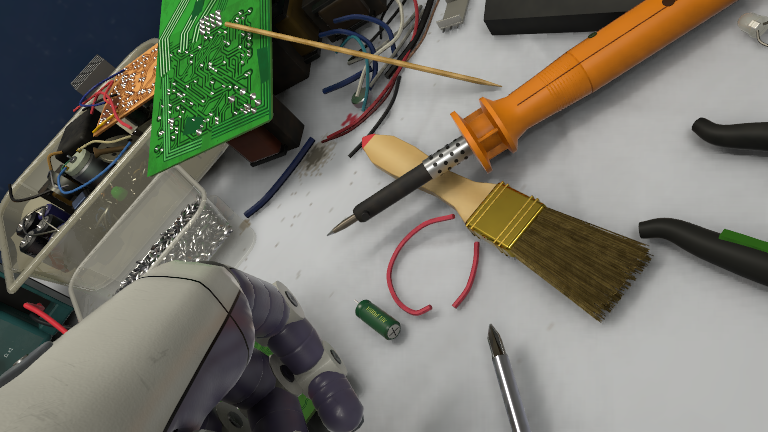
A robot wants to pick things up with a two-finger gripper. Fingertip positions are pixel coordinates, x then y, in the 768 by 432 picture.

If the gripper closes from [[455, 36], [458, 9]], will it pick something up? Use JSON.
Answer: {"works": true}

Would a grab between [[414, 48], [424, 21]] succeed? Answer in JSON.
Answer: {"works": false, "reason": "misses"}

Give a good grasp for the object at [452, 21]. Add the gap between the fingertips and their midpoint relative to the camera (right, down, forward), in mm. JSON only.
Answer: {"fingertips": [[447, 39], [455, 11]], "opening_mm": 24, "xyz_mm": [42, -118, 342]}

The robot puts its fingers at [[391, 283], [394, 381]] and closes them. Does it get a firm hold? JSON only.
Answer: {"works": false, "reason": "slips"}

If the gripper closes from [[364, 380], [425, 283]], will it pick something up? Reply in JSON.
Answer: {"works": true}

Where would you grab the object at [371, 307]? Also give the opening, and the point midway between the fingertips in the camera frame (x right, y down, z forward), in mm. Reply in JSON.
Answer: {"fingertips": [[361, 352], [402, 292]], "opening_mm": 32, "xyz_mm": [-1, 48, 249]}

